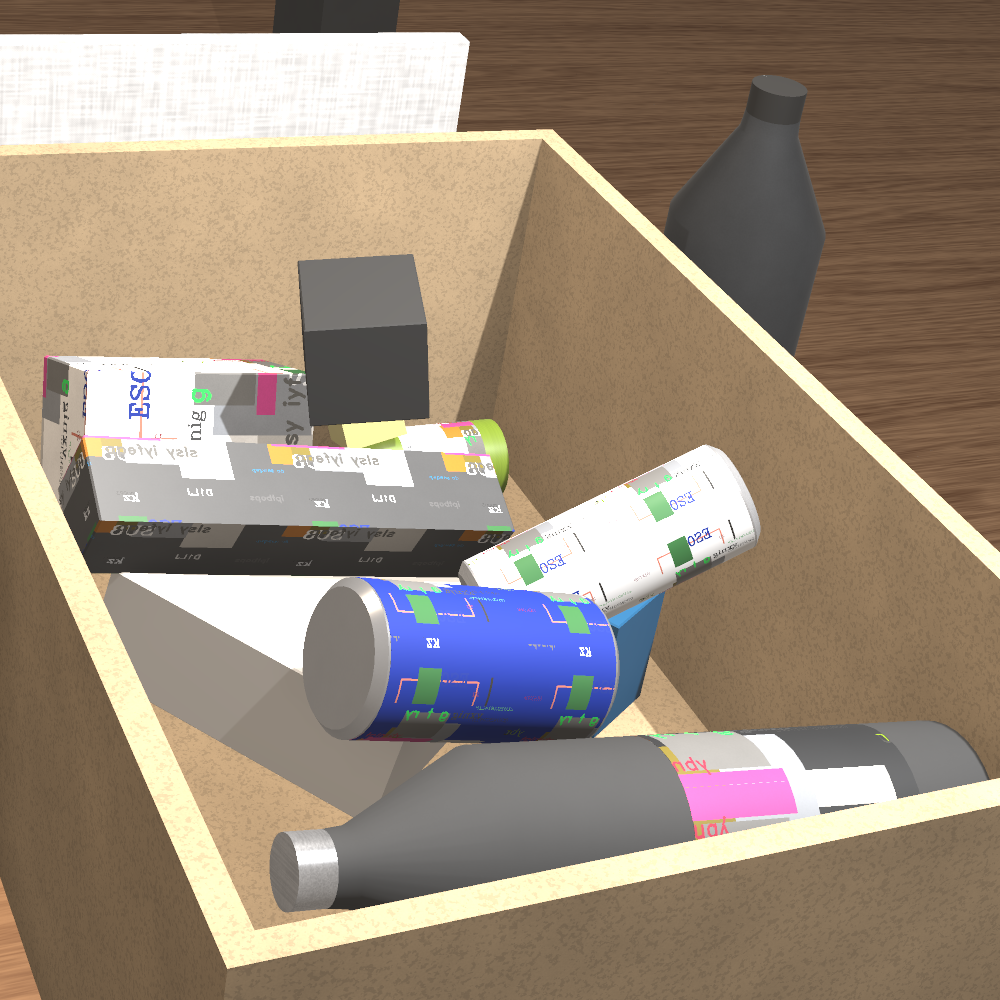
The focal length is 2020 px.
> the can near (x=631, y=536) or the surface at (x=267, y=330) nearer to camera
the can near (x=631, y=536)
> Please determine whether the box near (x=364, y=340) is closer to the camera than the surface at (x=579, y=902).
no
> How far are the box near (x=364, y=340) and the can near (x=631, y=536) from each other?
17.6 centimetres
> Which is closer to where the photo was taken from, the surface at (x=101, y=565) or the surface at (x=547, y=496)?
the surface at (x=101, y=565)
